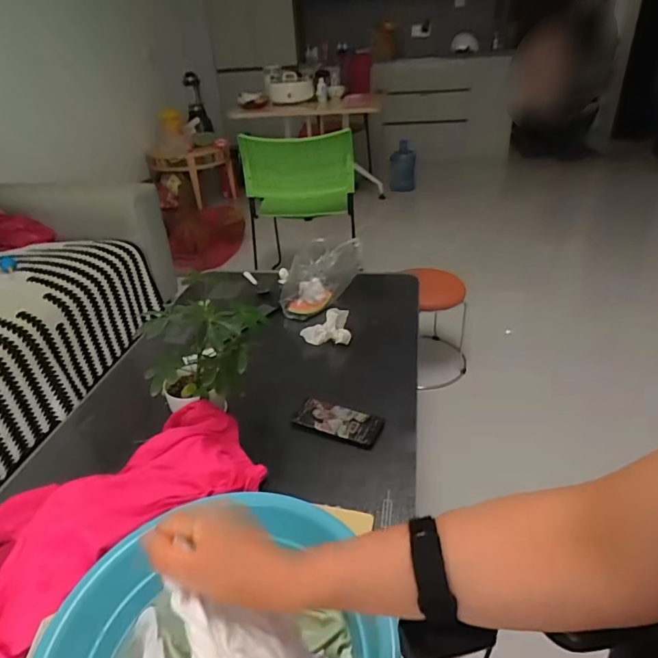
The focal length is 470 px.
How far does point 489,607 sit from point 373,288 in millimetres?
1147

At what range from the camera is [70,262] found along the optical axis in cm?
159.5

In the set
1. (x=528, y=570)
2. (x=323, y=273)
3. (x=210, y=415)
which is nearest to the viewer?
(x=528, y=570)

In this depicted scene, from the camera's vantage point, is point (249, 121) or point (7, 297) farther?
point (249, 121)

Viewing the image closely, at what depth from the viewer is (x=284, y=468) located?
0.804m

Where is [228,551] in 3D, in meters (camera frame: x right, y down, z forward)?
(-0.074, 0.165, 0.352)

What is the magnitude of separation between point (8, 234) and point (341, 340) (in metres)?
1.450

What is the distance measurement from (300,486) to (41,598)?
0.372m

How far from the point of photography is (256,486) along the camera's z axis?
0.747 m

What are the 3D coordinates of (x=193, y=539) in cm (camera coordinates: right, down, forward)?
(-10.4, 16.0, 36.1)

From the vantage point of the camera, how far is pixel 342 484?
773mm

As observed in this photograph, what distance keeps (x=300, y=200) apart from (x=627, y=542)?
1842 mm

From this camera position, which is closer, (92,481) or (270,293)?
(92,481)

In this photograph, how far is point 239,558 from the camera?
1.141 feet

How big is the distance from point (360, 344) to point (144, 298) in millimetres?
1120

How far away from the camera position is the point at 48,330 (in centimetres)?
143.0

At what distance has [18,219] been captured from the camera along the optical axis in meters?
1.788

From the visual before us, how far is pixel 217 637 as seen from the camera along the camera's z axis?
0.340m

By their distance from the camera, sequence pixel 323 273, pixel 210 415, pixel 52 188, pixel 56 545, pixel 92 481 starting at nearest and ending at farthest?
pixel 56 545 → pixel 92 481 → pixel 210 415 → pixel 323 273 → pixel 52 188

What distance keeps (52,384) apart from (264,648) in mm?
1369

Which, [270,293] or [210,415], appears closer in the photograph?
[210,415]

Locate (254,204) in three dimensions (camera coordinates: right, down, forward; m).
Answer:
(-0.300, -0.504, 1.912)

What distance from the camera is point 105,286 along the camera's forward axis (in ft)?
5.527
